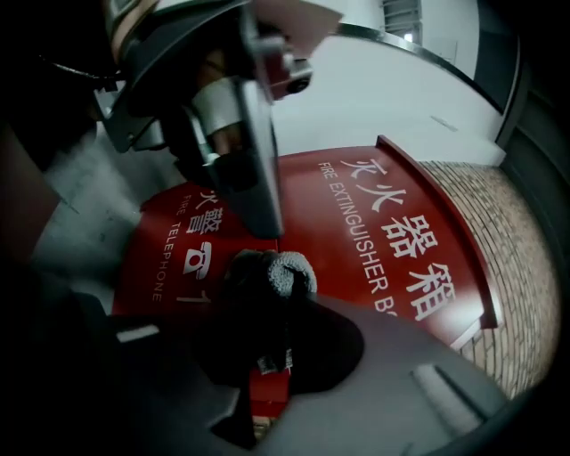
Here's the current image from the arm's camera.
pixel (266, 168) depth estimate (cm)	6.0
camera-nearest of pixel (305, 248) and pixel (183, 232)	pixel (305, 248)
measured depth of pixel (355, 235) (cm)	12.5
